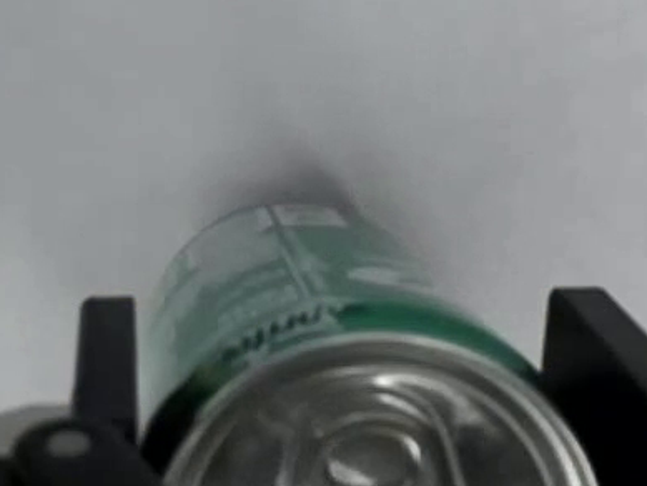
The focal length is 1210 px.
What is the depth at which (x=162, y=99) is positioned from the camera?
252 mm

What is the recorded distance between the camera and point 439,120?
0.835ft

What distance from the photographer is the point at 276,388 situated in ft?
0.478

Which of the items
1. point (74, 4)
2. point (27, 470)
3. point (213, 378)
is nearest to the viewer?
point (27, 470)

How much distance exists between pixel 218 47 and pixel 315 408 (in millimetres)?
120

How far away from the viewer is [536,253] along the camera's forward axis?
26.2 cm

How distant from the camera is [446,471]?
0.494 ft

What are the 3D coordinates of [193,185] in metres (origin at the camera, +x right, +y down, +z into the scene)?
(-0.028, -0.012, 0.257)

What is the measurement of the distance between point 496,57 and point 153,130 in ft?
0.232

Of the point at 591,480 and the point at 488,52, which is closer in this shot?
the point at 591,480

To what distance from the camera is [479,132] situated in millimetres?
256

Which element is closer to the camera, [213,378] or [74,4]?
[213,378]

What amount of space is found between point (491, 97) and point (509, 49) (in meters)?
0.010

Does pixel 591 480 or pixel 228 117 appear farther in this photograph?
pixel 228 117

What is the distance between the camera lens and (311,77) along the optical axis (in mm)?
252

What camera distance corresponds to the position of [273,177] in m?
0.257

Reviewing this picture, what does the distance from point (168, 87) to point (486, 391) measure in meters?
0.125

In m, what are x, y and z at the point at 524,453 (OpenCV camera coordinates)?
(0.023, 0.025, 0.149)

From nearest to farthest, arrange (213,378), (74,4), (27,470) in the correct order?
(27,470), (213,378), (74,4)

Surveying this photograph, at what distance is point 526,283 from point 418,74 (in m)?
0.050

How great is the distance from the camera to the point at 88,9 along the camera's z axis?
0.246m

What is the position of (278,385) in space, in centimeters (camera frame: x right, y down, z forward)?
(-0.6, 1.7, 14.6)
